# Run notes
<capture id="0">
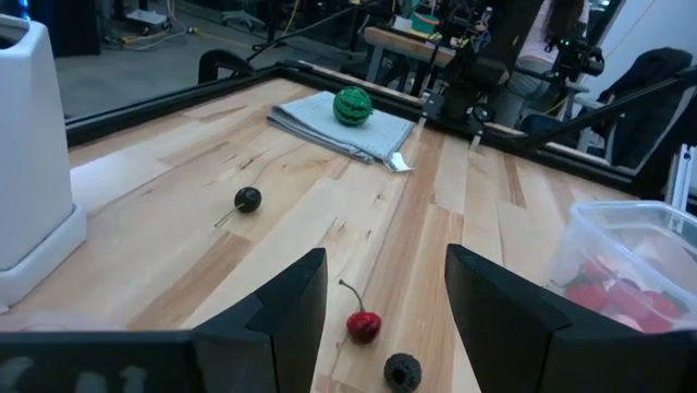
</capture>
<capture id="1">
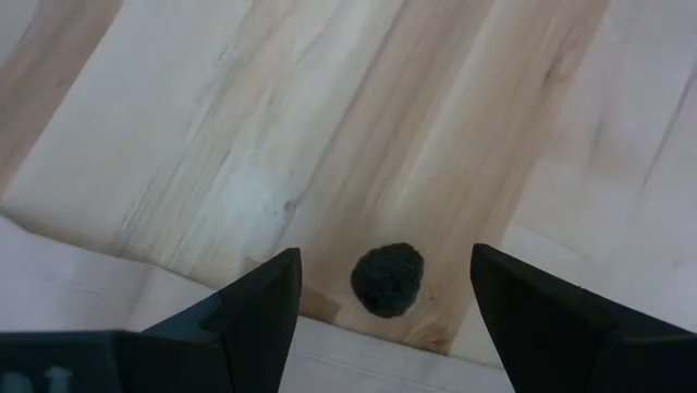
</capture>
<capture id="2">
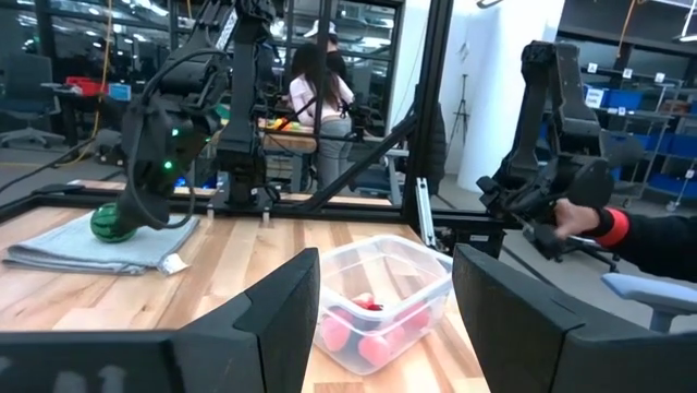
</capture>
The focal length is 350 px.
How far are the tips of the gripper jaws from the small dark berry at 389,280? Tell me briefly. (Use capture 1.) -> I'd put it at 0.011 m.
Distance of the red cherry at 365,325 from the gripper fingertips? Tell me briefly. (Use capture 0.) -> The gap is 0.146 m.
